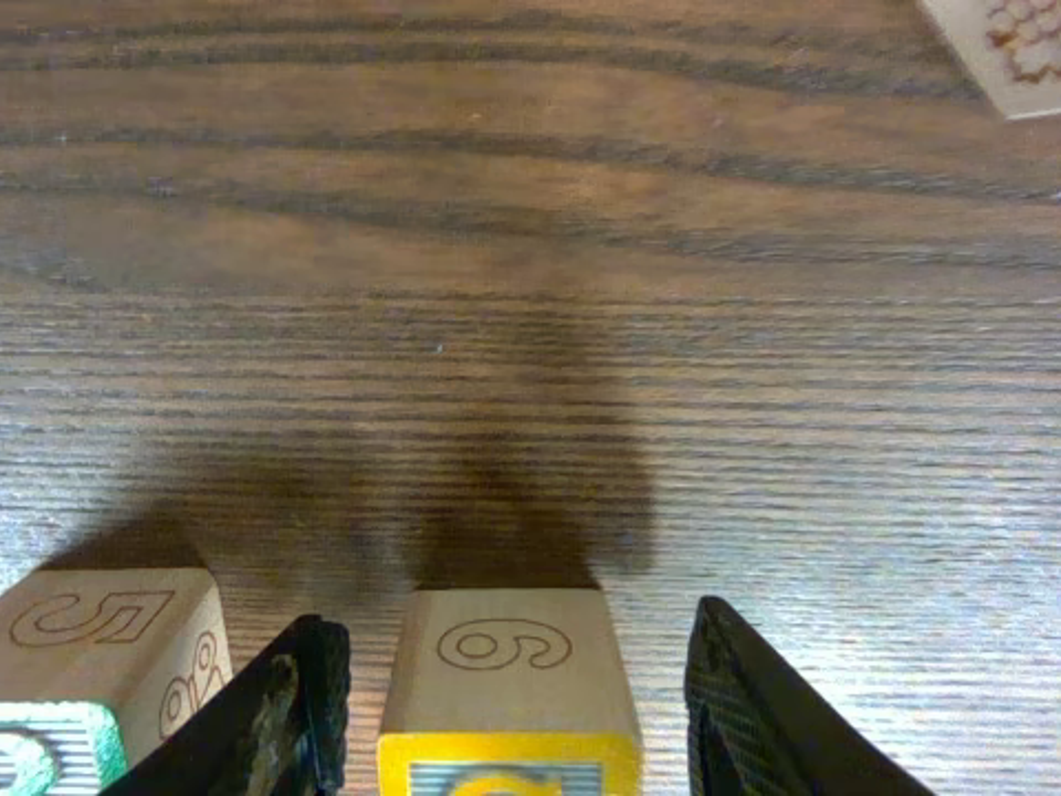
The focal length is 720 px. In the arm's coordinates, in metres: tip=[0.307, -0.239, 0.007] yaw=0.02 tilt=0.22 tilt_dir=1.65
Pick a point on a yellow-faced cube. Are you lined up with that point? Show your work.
Yellow-faced cube: at (507, 717)
Going straight down, the gripper lands at: (485, 653)
Error right in the image ≈ 0.003 m
Error up in the image ≈ 0.002 m
Image right, in the arm's axes = (cos(yaw), sin(yaw)) = (cos(0.02), sin(0.02)) = (1.000, 0.020)
Image up, in the arm's axes = (-sin(yaw), cos(yaw)) = (-0.020, 1.000)
Move = error right × image right + error up × image up = 0.003 × (1.000, 0.020) + 0.002 × (-0.020, 1.000) = (0.003, 0.002) m
Target = tip + move = (0.307, -0.239) + (0.003, 0.002) = (0.310, -0.237) m
Length of the move = √(0.003² + 0.002²) = 0.004 m
Lined up (within 0.02 m)? 0.004 < 0.02, so yes
